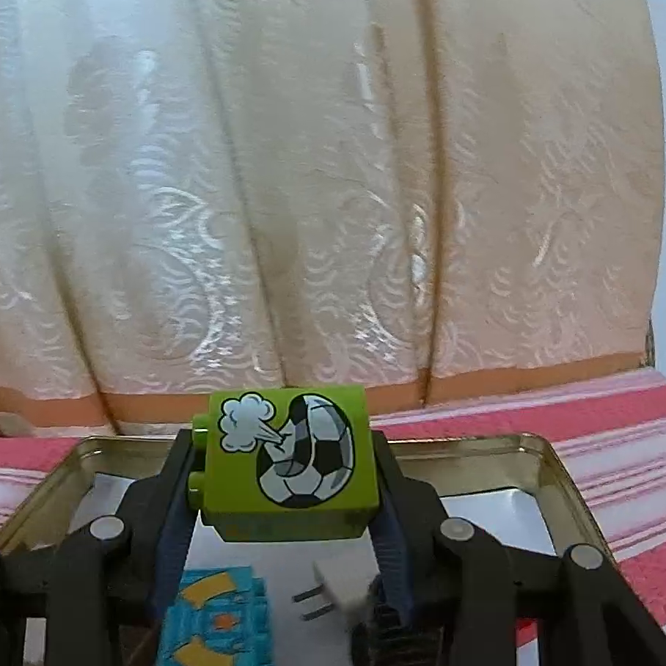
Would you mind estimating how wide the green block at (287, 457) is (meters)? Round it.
0.04 m.

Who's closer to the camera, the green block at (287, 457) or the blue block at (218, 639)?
The green block.

